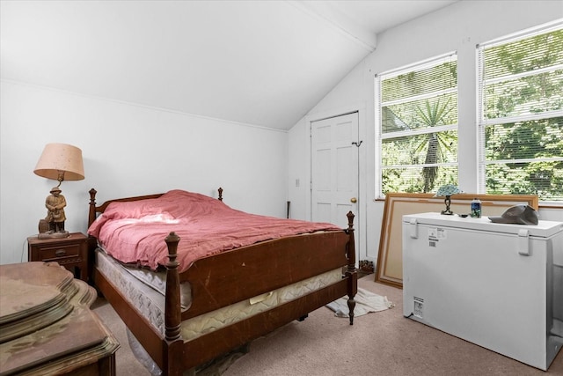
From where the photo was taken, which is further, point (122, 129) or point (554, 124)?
point (122, 129)

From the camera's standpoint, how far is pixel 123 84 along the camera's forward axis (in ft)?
10.5

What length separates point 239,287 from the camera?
5.47 ft

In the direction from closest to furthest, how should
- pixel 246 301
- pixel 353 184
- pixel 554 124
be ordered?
1. pixel 246 301
2. pixel 554 124
3. pixel 353 184

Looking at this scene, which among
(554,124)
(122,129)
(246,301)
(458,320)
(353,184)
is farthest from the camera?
(353,184)

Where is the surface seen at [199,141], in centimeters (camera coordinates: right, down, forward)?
(-110, -62, 399)

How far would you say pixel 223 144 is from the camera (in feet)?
13.9

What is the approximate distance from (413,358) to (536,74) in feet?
9.12

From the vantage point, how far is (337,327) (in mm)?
2377

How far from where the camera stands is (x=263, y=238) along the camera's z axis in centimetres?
190

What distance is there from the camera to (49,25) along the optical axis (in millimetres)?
2461

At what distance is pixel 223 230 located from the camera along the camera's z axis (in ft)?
7.27

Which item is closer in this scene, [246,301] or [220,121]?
[246,301]

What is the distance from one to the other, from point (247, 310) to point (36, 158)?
103 inches

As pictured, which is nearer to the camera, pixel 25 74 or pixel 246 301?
pixel 246 301

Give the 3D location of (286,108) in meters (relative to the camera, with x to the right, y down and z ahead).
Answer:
(0.07, -1.19, 4.49)

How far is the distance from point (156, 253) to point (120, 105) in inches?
93.9

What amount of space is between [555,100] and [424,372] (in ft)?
8.64

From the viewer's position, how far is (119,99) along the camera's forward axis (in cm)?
333

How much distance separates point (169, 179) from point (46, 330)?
11.0ft

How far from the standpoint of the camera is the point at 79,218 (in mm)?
3121

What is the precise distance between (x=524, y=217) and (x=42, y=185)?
13.4 ft

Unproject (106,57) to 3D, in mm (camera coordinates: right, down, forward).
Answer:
(-1700, -1261, 2889)
